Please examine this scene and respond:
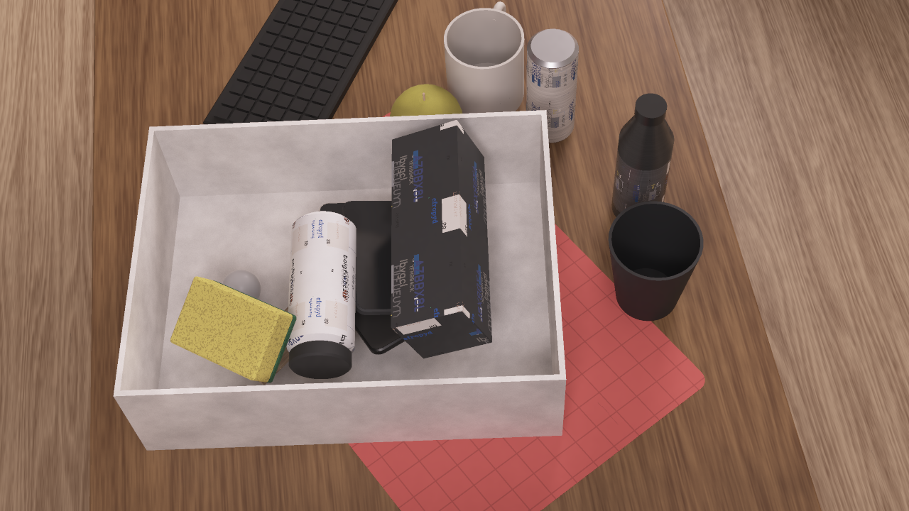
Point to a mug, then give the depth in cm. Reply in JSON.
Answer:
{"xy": [485, 48], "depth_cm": 144.6}

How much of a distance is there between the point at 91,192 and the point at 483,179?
3.742ft

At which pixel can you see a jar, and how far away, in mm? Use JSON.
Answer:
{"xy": [322, 295], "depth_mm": 1187}

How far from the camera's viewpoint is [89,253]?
2.14 meters

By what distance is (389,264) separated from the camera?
4.140 feet

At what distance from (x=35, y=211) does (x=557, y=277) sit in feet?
4.27

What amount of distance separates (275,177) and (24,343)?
0.88 metres

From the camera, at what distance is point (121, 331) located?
4.282 feet

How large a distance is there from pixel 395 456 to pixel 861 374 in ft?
3.30

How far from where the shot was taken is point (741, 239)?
209.9 cm

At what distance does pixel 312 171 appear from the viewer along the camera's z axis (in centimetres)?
135.2

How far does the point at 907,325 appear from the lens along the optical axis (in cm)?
200.2

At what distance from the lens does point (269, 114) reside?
56.08 inches

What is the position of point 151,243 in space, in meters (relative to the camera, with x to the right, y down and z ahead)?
(-0.298, -0.012, 1.261)

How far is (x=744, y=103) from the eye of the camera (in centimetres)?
224.7

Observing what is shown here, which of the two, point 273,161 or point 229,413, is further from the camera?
point 273,161

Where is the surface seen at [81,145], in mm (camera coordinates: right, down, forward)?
(-659, -194, 2259)

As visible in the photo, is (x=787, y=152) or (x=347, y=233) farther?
(x=787, y=152)

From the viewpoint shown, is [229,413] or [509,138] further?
[509,138]
